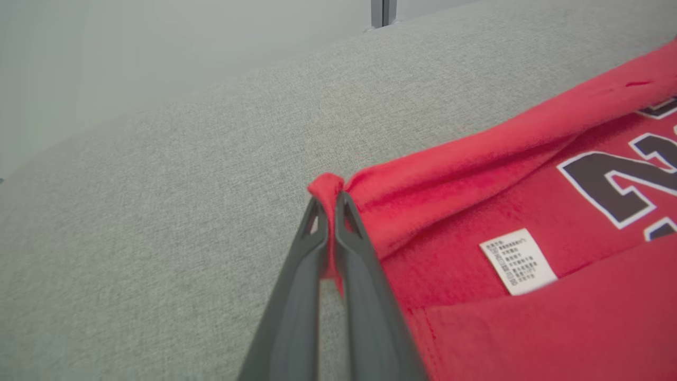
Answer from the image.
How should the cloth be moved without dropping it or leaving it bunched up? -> Keep a firm pinch on its edge and lift slowly so the folds can fall open.
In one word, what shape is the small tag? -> Rectangular
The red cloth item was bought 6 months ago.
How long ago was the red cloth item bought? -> It was bought 6 months ago.
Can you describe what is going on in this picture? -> A gripper with two dark jaws is pinching the edge of a red cloth item that has black markings outlined in white and a small white tag with printed text. The cloth lies on a grey, fabric-like surface. A plain pale area is visible beyond the surface at the upper left.
How far from the label at column 518, row 261 is the jersey at column 475, row 328? (Unit: cm) No need to be exact. -> about 4 cm
